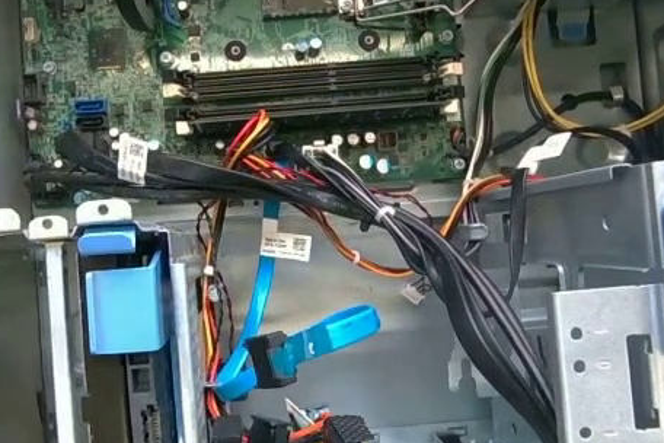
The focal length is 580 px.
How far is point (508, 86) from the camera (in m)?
0.329
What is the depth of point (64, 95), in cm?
32.4
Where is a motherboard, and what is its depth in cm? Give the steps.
Position in the image: (283, 12)
Edge pixels: (22, 24), (456, 24)
Apparent size = 456 - 22 = 434 px
Real size ≈ 24.2 cm
Distance from the camera = focal length * real size / apparent size = 580 * 24.2 / 434 = 32.3 cm
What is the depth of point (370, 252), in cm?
33.1
